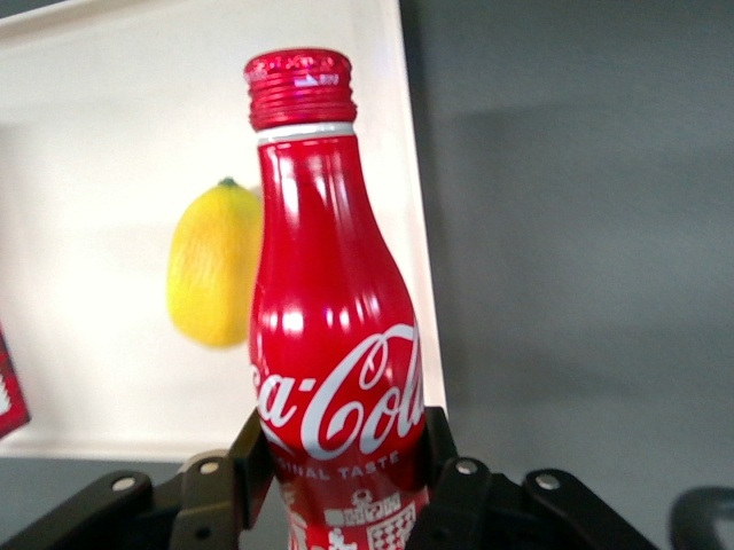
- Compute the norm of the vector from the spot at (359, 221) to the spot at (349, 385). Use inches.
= 1.6
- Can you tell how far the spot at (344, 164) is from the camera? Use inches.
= 4.2
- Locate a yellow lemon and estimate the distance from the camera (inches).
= (212, 266), 7.3 inches
